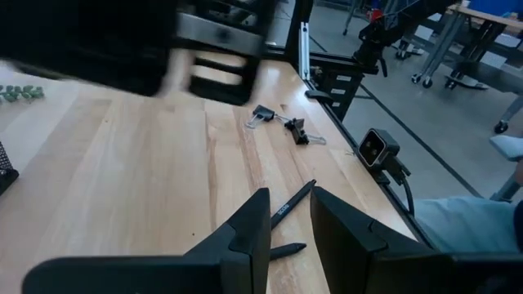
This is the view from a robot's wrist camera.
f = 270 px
- State the distance between the gripper fingertips and the black pen @ <288, 207>. Use millimetres.
- I estimate 193 mm.
- I need the distance between the fingertips and the tiny black clip @ <264, 114>. Use millimetres.
- Looks like 346 mm.
